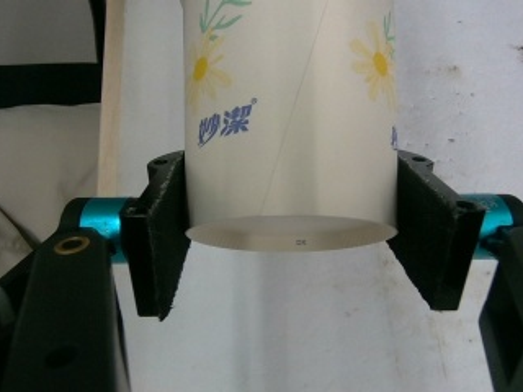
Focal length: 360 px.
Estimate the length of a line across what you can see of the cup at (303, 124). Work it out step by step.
Physical size ≈ 4.8 cm
Endpoints: (184, 127), (393, 122)
Size in pixels = sqrt((393 - 184)^2 + (127 - 122)^2) = 209 px
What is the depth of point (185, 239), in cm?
9.6
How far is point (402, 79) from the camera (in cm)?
22.4
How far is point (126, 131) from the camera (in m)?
0.210
